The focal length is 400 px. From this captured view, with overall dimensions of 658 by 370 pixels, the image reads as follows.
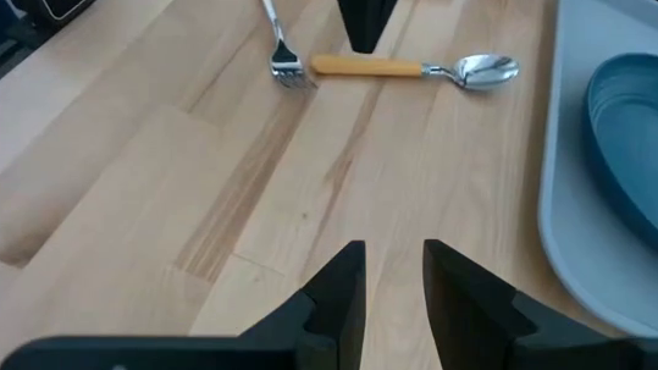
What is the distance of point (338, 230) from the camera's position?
0.26 metres

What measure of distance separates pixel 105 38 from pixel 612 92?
17.35 inches

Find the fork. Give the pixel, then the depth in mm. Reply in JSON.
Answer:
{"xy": [282, 54], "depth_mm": 317}

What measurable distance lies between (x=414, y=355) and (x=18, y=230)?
232 mm

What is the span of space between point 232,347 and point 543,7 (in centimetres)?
52.2

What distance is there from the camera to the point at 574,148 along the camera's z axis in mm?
341

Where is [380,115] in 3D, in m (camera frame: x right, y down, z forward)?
(0.041, -0.055, 0.313)

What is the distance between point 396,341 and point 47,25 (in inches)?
12.19

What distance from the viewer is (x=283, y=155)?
0.28 m

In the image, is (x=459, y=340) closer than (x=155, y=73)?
Yes

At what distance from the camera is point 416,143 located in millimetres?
308

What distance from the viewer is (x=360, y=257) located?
0.09 metres

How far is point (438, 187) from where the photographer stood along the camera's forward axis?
29.3 cm

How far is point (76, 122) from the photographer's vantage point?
25.9cm

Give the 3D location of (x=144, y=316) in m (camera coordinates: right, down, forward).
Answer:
(-0.097, 0.070, 0.215)

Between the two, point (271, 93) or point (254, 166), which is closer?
point (254, 166)

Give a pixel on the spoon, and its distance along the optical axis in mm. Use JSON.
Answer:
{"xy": [416, 68], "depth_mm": 336}

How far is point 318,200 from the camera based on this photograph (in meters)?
0.27

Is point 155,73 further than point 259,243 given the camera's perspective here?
Yes
